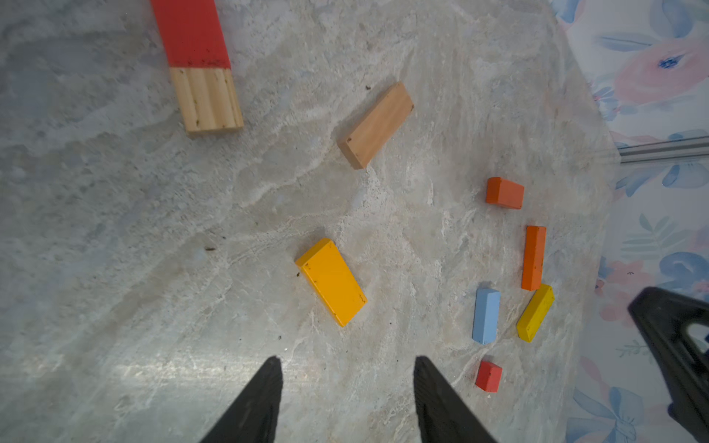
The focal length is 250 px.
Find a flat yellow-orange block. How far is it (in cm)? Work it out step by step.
Location: (331, 281)
Endpoints: (311, 248), (356, 313)
Span in pixels = √((356 − 311)² + (313 − 248)²) = 79 px
Real span ≈ 6.2 cm
Depth = focal length × real span ÷ span in pixels = 250 × 6.2 ÷ 79 = 19.6 cm
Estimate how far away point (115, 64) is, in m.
0.123
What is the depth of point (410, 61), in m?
0.223
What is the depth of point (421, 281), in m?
0.255
